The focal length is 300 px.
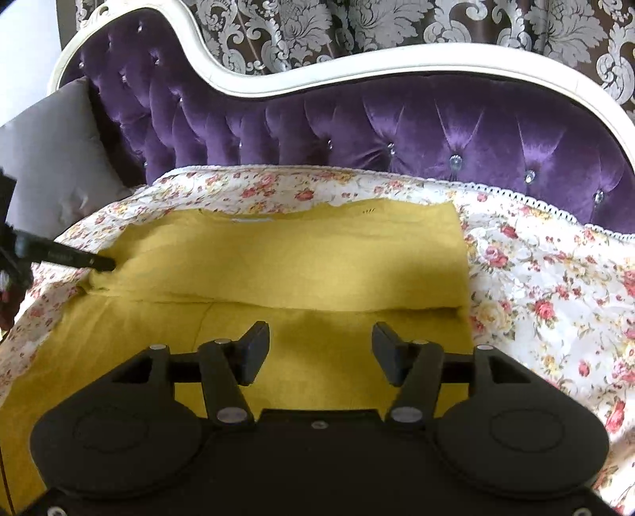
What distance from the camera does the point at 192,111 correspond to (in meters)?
0.504

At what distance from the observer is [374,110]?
33.9cm

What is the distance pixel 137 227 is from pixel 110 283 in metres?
0.122

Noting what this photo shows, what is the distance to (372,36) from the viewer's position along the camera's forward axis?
1.056 feet

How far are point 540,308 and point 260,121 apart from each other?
1.548 ft

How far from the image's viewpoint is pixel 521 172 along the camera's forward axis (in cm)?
27.4

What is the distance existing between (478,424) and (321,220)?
0.889ft

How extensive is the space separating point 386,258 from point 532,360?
141mm

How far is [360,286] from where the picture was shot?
22.3 cm

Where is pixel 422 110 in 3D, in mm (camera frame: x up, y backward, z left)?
(180, -306, -122)

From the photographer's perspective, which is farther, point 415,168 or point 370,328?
point 415,168

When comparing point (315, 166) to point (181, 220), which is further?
point (315, 166)

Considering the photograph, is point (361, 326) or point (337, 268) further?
point (337, 268)

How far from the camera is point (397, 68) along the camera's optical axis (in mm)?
317

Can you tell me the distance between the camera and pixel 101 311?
0.771ft

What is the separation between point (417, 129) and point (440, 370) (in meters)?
0.321

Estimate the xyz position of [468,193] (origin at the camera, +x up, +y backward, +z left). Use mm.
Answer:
(74, -293, -164)

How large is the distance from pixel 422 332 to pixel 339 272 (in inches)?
3.38

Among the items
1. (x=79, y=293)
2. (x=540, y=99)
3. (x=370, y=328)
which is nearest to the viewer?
(x=370, y=328)

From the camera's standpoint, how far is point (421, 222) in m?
0.271

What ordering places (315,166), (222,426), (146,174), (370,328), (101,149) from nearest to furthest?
(222,426)
(370,328)
(315,166)
(101,149)
(146,174)

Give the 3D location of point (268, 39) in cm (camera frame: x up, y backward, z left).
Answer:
(40.5, -42.5, 9.7)

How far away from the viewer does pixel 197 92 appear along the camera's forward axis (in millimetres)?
492
